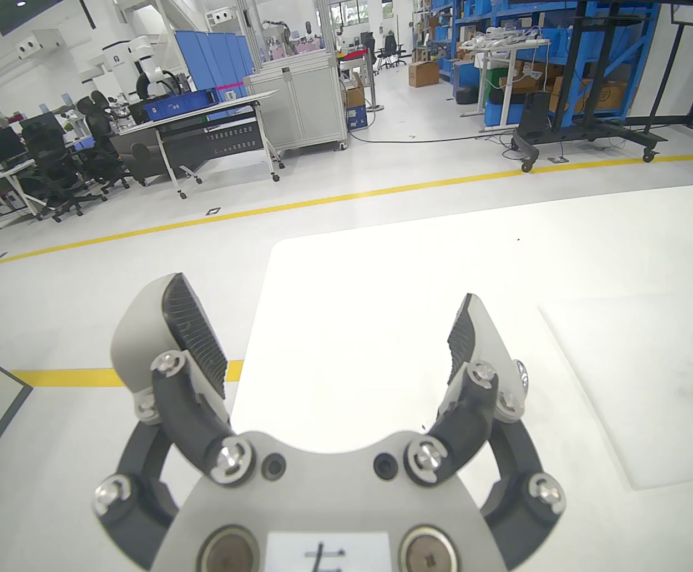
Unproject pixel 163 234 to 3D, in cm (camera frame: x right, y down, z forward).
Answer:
(-151.2, -42.1, 209.7)

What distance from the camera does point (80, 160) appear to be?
10.214 ft

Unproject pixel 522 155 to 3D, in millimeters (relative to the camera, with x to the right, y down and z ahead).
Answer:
(1433, -1061, 2119)

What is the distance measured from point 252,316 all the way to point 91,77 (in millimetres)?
3648

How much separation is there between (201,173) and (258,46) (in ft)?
4.76

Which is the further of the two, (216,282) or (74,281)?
(74,281)

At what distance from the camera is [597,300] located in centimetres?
32.3

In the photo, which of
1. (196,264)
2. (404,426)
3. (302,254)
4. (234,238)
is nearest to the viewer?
(404,426)

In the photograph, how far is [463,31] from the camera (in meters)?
3.33

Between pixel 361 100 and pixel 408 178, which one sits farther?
pixel 361 100

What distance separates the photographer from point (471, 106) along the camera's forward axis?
313.3cm

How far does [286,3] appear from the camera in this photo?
2.18m

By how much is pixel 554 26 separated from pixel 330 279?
3.43 metres

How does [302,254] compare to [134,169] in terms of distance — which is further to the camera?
[134,169]

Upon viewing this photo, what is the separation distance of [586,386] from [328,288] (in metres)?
0.32

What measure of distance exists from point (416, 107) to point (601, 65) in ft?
7.24

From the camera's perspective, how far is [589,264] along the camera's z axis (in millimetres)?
364

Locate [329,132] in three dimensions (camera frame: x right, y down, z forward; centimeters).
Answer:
(-18.0, -161.1, 274.4)

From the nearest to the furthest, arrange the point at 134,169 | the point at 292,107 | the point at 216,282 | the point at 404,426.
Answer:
the point at 404,426, the point at 216,282, the point at 292,107, the point at 134,169

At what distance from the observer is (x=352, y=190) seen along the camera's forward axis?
7.012 ft

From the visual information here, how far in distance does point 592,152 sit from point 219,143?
10.559ft

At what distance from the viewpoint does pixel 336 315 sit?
1.204 feet

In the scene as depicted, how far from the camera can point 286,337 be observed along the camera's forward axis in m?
0.35
